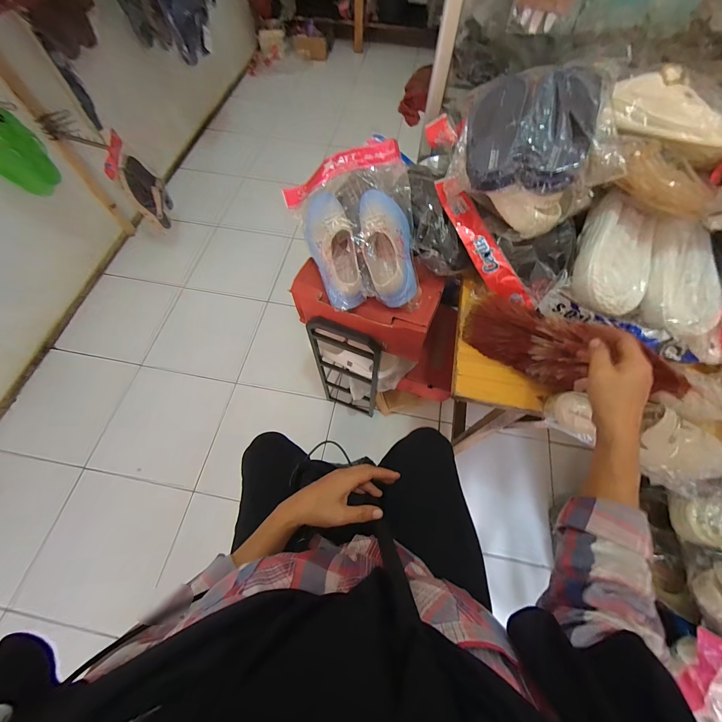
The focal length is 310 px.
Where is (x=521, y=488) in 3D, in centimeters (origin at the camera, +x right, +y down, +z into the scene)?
(56.2, 44.6, 109.4)

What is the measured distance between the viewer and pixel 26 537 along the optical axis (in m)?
1.089

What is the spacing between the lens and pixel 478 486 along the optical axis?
3.580 ft

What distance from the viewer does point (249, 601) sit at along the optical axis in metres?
0.225

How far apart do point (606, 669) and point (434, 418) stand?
1.017 metres

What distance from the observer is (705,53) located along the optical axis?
1.972 ft

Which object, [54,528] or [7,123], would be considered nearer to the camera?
[7,123]

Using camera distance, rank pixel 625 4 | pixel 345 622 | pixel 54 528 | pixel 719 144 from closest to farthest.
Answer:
pixel 345 622 < pixel 719 144 < pixel 54 528 < pixel 625 4

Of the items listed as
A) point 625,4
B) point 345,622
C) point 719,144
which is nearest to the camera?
point 345,622

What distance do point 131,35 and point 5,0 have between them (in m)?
0.700

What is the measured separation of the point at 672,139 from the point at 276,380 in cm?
136.8

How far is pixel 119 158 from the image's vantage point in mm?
1201

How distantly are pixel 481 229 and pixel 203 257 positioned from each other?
4.788 ft

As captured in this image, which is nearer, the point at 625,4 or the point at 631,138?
the point at 631,138

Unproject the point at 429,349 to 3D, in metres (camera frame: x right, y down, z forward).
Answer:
(0.227, -0.039, 1.040)

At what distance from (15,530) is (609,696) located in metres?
1.664

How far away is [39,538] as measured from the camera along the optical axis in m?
1.096

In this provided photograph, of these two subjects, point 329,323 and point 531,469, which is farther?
point 531,469

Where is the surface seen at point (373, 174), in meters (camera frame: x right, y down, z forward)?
(0.026, -0.393, 0.659)

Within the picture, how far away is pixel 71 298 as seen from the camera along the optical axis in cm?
141.0

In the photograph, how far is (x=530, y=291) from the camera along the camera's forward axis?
1.956 feet

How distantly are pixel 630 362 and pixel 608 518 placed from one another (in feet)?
0.553

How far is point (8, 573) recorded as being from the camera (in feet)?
3.515
